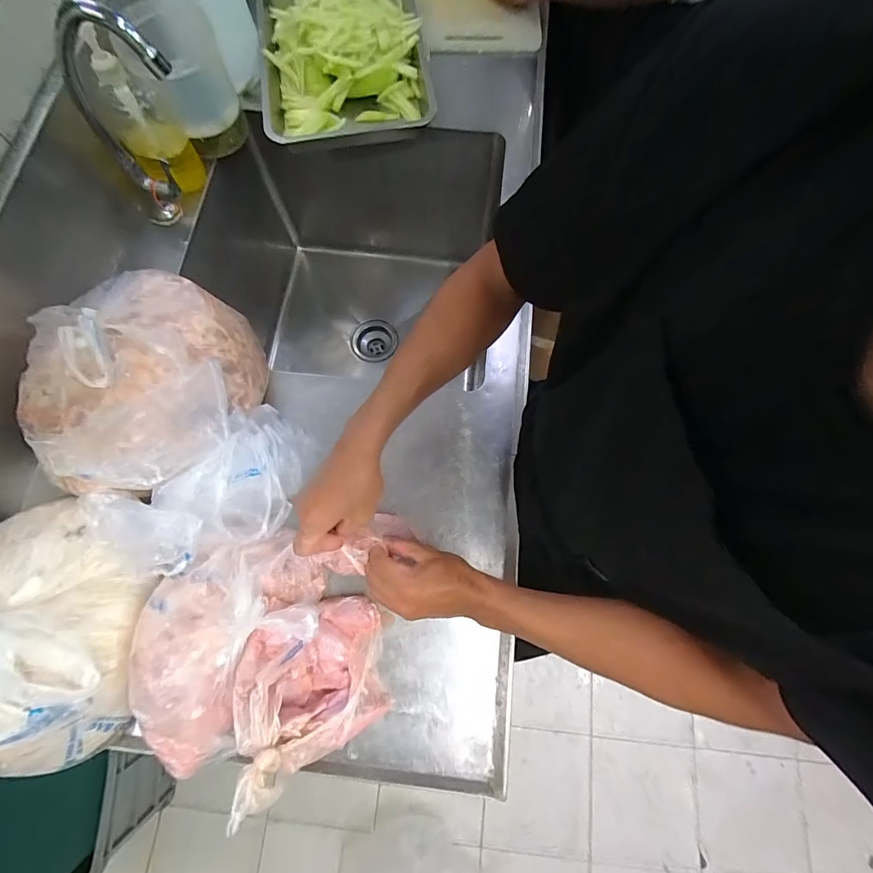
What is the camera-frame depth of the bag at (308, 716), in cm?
44.8
